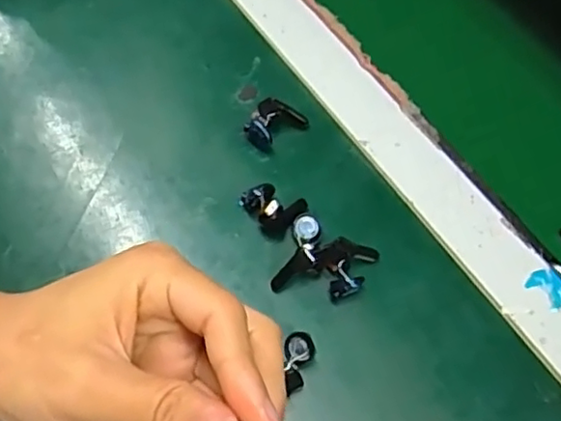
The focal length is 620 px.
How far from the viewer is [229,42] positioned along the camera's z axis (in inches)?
15.69

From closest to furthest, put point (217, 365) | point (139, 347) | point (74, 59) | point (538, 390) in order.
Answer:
point (217, 365) < point (139, 347) < point (538, 390) < point (74, 59)

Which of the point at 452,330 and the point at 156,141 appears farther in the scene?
the point at 156,141

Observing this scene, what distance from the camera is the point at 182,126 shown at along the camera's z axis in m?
0.370

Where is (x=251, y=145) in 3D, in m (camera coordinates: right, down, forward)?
(-0.017, -0.039, 0.369)

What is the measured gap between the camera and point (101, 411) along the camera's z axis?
20.8 cm

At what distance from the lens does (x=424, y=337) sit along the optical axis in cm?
31.9

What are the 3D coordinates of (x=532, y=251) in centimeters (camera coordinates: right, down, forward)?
(13.9, 2.3, 34.6)

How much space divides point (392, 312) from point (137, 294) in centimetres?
14.8

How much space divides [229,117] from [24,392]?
209mm

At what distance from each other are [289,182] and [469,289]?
0.376ft

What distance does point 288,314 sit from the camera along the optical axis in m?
0.324

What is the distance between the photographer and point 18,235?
0.332 m

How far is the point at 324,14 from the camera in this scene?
416 mm

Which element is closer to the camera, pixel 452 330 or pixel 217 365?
pixel 217 365

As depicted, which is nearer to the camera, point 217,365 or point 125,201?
point 217,365

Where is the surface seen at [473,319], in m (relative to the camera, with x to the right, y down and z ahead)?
(0.101, 0.057, 0.326)

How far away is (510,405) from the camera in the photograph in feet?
1.008

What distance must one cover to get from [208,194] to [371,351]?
124 mm

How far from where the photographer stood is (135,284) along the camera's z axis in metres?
0.232

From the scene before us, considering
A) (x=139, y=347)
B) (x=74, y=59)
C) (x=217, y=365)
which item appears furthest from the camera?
(x=74, y=59)

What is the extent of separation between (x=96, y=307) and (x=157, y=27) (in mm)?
232

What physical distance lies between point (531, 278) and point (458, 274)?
0.040m
